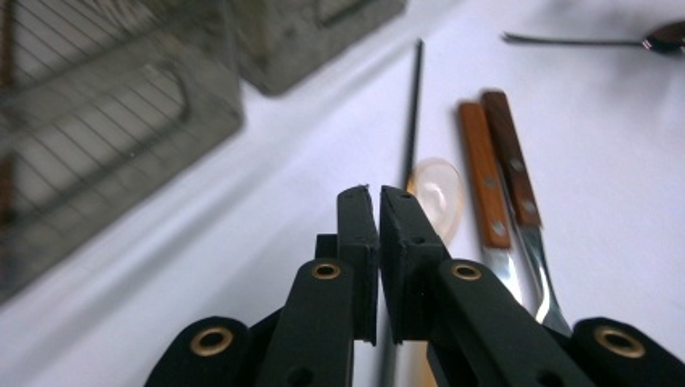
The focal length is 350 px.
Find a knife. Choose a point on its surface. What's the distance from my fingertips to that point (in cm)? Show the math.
Where the fingertips would meet: at (372, 216), depth ≈ 11.4 cm
Knife: at (487, 186), depth ≈ 18.3 cm
Forward = object depth - fingertip depth = 18.3 - 11.4 = 6.9 cm
Right of the fingertips ≈ 6.6 cm
Down from the fingertips ≈ -1.1 cm
Straight-line distance = √(forward² + right² + down²) = √(6.9² + 6.6² + (-1.1)²) = 9.6 cm
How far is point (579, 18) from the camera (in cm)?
30.9
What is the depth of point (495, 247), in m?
0.169
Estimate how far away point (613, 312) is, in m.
0.167
